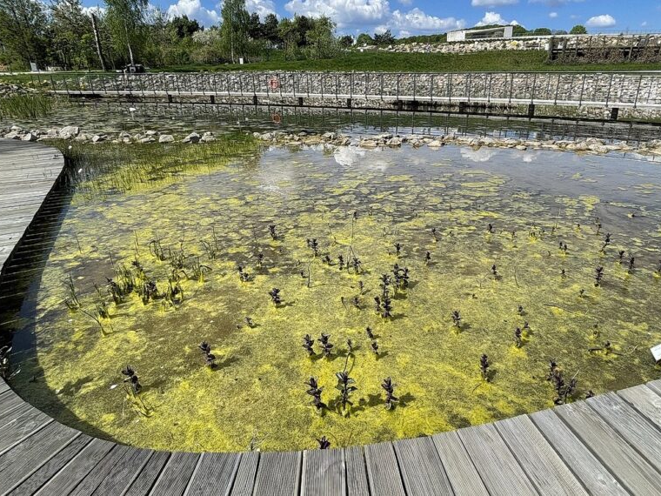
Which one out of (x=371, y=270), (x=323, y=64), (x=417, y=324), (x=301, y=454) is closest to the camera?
(x=301, y=454)

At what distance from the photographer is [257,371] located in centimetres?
325

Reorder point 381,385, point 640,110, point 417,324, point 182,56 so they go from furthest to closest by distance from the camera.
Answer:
1. point 182,56
2. point 640,110
3. point 417,324
4. point 381,385

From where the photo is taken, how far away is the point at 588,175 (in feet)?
27.2

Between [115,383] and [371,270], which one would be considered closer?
[115,383]

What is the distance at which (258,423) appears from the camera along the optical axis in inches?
109

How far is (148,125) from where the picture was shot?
679 inches

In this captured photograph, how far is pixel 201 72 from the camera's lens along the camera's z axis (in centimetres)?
3378

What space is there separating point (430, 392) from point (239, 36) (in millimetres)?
49596

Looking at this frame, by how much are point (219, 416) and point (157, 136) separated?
43.1 ft

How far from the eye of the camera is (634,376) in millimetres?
2896

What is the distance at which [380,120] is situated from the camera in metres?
18.2

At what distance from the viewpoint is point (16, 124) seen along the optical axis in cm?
1668

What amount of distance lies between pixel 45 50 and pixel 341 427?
178 feet

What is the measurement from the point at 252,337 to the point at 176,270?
1.60 meters

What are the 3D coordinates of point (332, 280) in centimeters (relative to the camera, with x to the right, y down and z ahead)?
(4, 35, 452)

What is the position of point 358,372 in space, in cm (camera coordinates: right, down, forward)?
(23, 94, 317)

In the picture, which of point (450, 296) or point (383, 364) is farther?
point (450, 296)

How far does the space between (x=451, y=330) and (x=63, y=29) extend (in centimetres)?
5216

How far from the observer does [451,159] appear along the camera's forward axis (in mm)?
10098

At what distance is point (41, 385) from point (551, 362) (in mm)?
3684

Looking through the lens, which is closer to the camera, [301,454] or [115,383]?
[301,454]

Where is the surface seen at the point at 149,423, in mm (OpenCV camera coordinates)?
(-1159, 1138, 2839)
